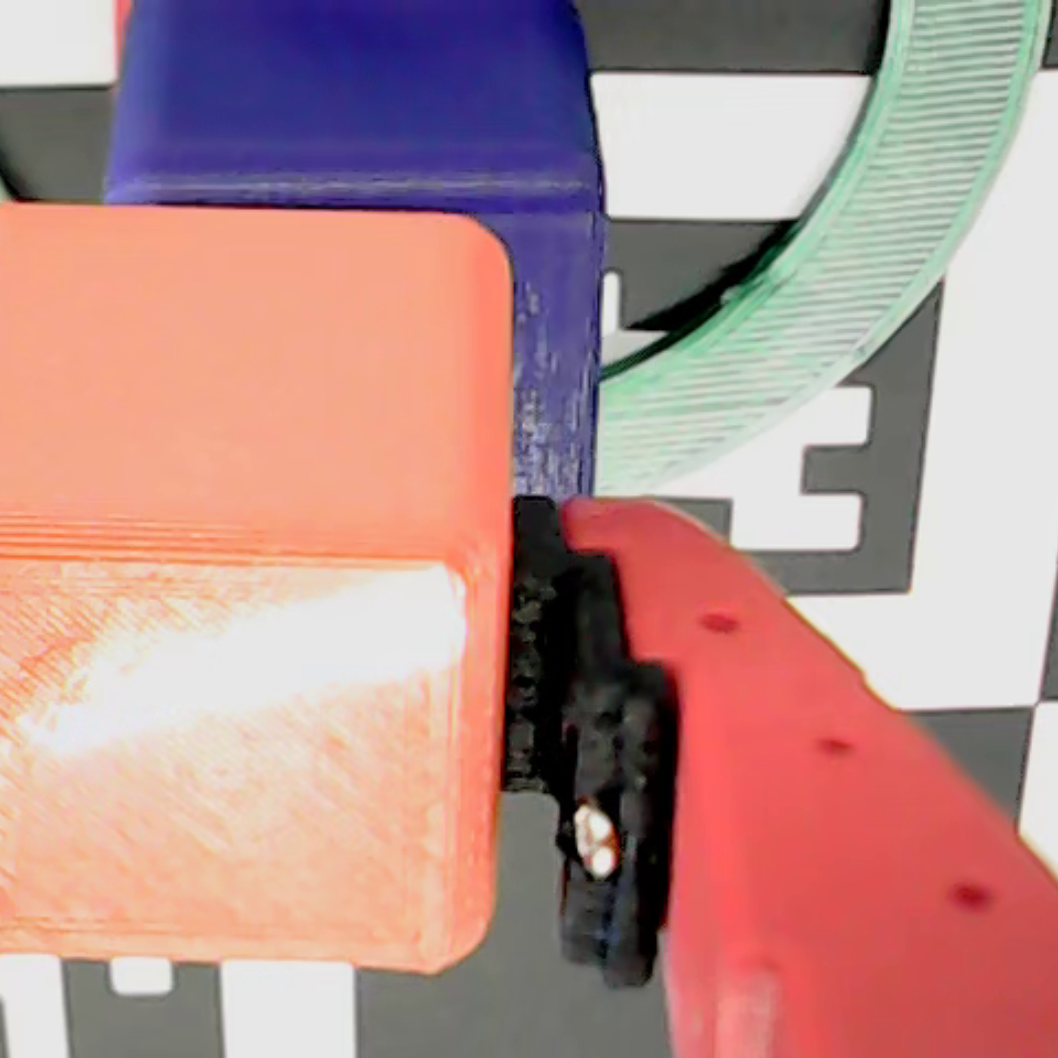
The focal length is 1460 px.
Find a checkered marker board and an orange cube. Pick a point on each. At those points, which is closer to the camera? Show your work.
Checkered marker board: pixel (951, 508), depth ≈ 24.6 cm
Orange cube: pixel (195, 512), depth ≈ 10.4 cm
Compare the depths: 10.4 < 24.6
Closer: orange cube
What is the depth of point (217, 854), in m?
0.113
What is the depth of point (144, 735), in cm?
10.8
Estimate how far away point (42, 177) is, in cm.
22.6
